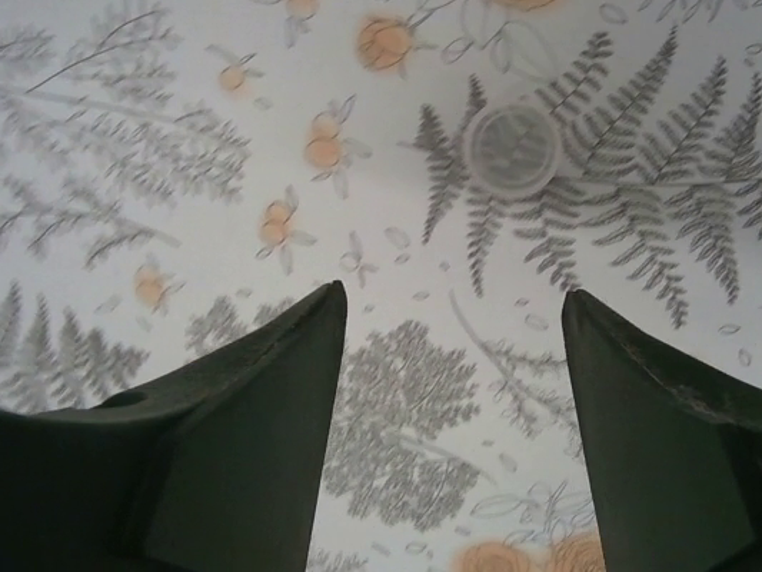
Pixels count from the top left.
camera range to the round whitish bottle cap at column 511, row 143 - 196 mm
gripper opening for the round whitish bottle cap at column 511, row 143 - 33 mm
